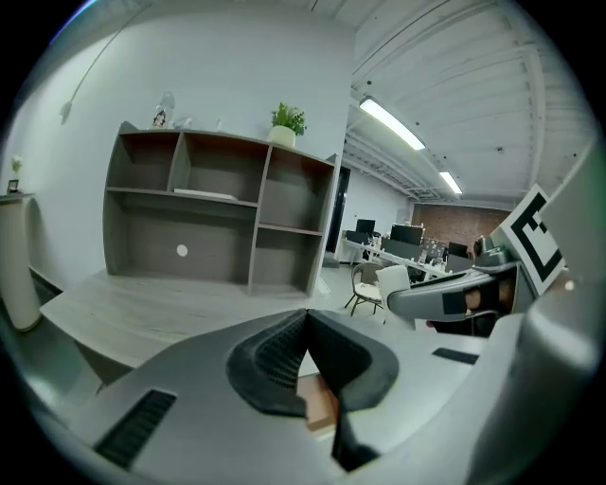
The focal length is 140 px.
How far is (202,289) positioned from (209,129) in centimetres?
62.8

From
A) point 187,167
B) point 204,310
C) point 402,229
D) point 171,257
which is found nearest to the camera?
point 204,310

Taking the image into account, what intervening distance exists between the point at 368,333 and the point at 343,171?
4173 millimetres

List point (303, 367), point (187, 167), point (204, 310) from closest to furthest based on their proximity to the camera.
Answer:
1. point (303, 367)
2. point (204, 310)
3. point (187, 167)

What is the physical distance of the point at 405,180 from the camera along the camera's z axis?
11.618 ft

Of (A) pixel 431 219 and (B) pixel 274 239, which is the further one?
(A) pixel 431 219

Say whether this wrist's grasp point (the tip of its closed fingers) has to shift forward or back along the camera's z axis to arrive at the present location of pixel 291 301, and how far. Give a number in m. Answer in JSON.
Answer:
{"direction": "forward", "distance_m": 0.407}

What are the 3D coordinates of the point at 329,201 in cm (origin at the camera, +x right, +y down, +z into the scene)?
(9.8, -15.2, 52.7)

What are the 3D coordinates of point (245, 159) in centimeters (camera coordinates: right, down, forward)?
(-22.7, -32.3, 49.8)

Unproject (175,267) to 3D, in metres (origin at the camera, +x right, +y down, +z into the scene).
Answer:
(-0.537, 0.111, 0.480)

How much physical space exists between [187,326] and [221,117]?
29.12 inches

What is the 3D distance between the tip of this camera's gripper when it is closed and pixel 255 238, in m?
0.39

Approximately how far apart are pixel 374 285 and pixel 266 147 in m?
1.76

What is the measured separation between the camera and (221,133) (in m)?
0.35

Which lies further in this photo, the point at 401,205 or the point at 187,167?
the point at 401,205

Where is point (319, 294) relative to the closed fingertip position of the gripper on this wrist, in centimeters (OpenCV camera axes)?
(6.6, 18.5, 50.8)

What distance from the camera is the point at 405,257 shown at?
79.58 inches

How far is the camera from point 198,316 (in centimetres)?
32.0

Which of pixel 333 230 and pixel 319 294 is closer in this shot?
pixel 319 294

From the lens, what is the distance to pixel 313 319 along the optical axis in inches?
3.78

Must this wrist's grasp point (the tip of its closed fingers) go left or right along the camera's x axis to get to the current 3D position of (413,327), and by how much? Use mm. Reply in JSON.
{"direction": "right", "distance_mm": 104}

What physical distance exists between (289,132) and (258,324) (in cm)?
55.1

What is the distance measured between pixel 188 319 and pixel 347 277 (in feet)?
9.81

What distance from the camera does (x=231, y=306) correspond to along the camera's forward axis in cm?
41.0

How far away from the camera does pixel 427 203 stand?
4000 mm

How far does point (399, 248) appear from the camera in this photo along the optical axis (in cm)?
216.1

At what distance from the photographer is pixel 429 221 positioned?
4002mm
